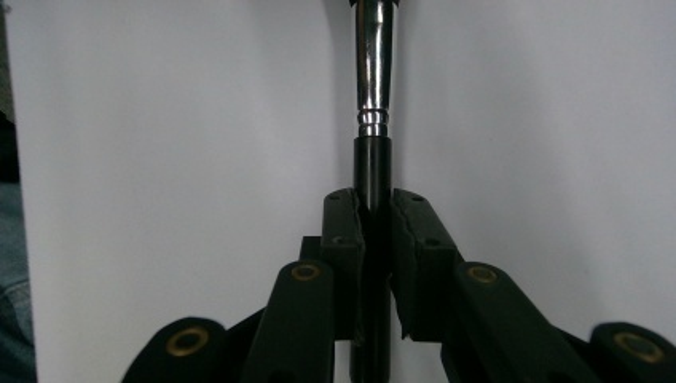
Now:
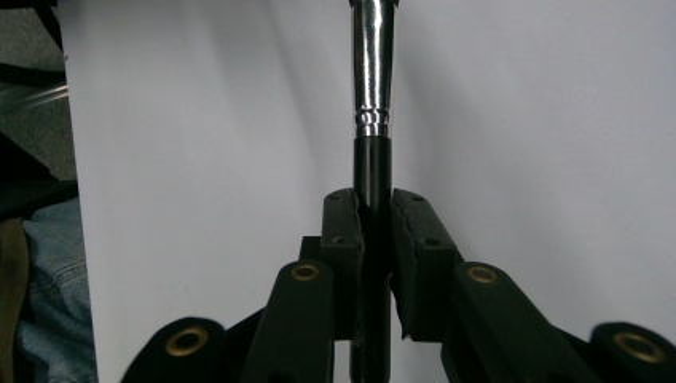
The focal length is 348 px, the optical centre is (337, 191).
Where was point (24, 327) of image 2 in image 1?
out of view
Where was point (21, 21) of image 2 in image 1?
out of view
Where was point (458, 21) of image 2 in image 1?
[635, 45]
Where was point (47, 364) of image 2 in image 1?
out of view
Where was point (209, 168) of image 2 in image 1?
[230, 239]
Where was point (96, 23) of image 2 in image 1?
out of view
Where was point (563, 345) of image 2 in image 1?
on the gripper
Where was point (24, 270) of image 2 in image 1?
out of view
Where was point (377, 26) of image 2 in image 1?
moved
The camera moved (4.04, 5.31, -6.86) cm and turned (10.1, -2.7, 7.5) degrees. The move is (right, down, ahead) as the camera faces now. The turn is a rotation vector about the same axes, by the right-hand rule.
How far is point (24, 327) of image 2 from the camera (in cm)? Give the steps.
Match in image 1: out of view, so can't triangulate
Depth by eye: about 24.9 cm
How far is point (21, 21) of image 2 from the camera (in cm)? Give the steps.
Match in image 1: out of view, so can't triangulate
Depth by eye: about 120.1 cm
